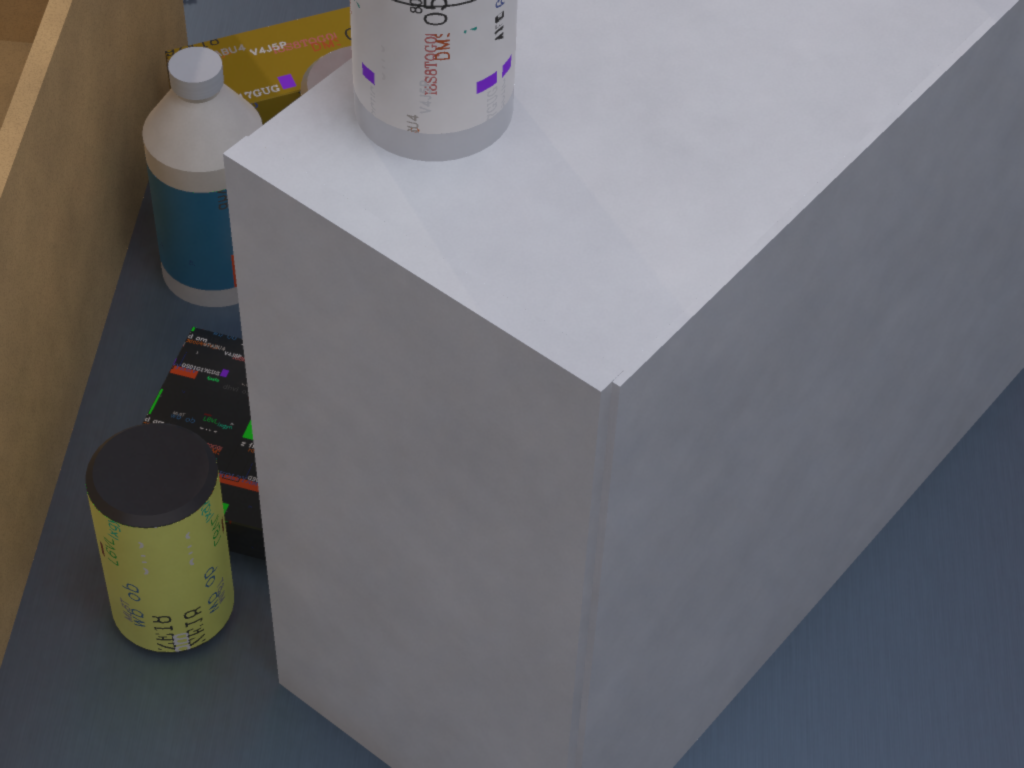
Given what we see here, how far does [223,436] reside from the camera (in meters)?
1.211

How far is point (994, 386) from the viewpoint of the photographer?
4.139 ft

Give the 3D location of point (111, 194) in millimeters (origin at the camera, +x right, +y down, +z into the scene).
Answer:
(-239, -113, 1286)

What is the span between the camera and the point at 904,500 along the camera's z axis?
1227 millimetres

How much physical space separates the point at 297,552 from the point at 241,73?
414 millimetres

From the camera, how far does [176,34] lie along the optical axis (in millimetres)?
1421

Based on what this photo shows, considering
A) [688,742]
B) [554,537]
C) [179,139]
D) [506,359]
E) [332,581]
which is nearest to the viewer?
[506,359]

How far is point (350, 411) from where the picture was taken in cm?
90.5

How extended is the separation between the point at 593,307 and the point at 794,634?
0.426 metres

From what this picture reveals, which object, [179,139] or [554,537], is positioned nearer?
[554,537]

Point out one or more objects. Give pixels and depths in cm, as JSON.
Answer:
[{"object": "bottle", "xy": [195, 176], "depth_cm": 122.7}]

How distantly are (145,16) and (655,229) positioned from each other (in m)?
0.601

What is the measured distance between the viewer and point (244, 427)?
3.989 feet

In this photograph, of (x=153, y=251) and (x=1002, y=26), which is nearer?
(x=1002, y=26)

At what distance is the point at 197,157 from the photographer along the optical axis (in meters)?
1.222

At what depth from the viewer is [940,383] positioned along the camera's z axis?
1.153 m

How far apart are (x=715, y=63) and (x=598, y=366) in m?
0.173

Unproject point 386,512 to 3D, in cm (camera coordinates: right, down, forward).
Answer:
(-5.5, 5.6, 94.0)
